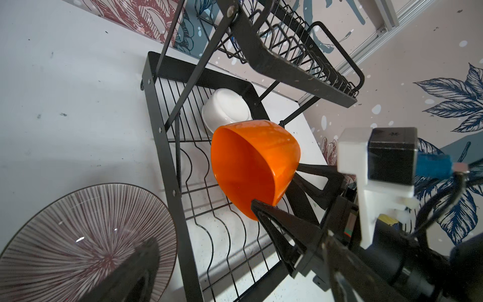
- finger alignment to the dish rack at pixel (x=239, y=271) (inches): 0.0 to the left / 8.2 down
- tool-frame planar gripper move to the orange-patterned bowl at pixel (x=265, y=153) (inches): 1.1 to the right / 0.1 up
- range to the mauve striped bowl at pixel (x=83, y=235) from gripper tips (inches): 6.7
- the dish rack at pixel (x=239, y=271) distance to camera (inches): 11.0
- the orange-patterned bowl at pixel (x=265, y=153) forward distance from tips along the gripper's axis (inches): 3.7
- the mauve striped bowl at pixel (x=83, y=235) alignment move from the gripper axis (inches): 6.0 to the left / 2.3 down
